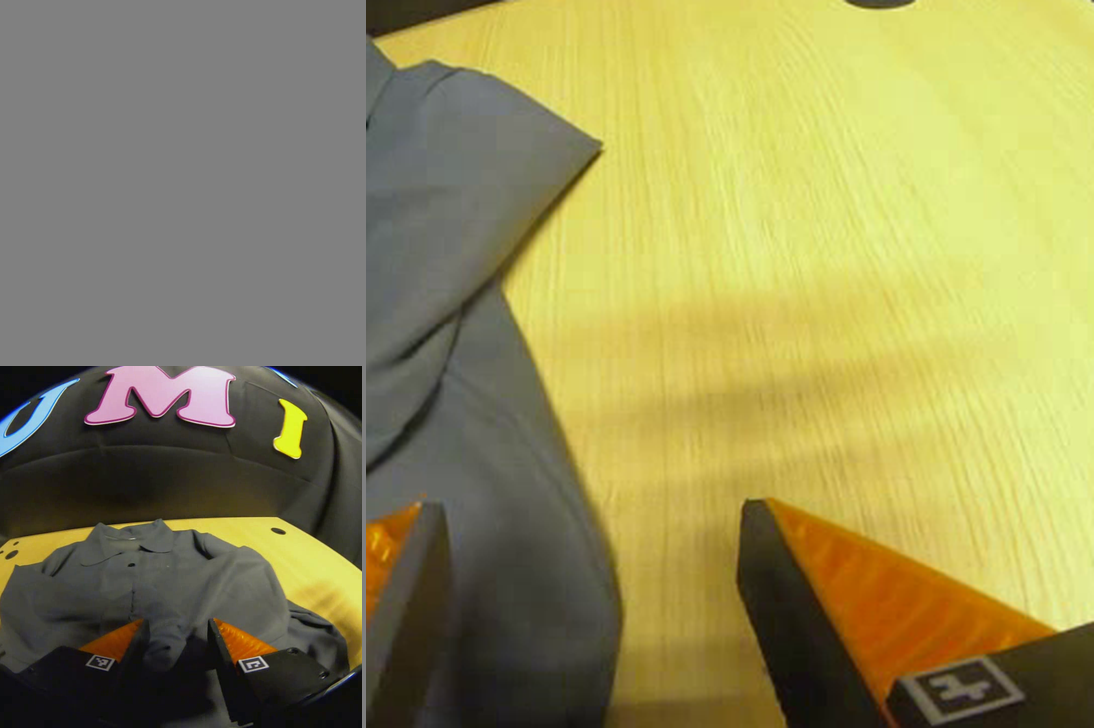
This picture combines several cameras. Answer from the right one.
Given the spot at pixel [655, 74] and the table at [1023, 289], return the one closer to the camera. the table at [1023, 289]
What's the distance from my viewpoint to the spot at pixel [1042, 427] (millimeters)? 224 mm
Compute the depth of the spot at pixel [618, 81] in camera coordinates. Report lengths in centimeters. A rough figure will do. 38 cm
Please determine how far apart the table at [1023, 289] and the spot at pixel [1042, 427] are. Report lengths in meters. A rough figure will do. 0.06 m
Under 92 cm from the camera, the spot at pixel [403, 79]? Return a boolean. true
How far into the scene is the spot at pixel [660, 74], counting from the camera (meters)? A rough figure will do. 0.38 m
